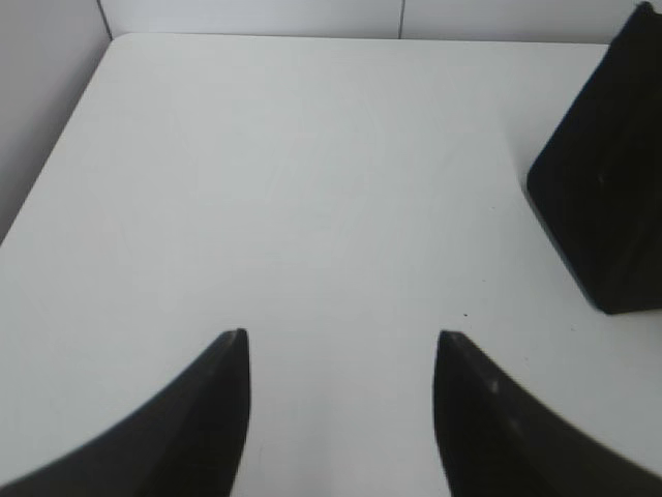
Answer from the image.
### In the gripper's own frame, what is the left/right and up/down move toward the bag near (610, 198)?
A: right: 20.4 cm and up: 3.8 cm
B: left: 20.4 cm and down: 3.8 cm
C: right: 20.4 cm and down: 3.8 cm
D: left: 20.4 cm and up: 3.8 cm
C

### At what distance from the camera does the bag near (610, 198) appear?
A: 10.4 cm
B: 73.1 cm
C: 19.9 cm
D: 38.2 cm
D

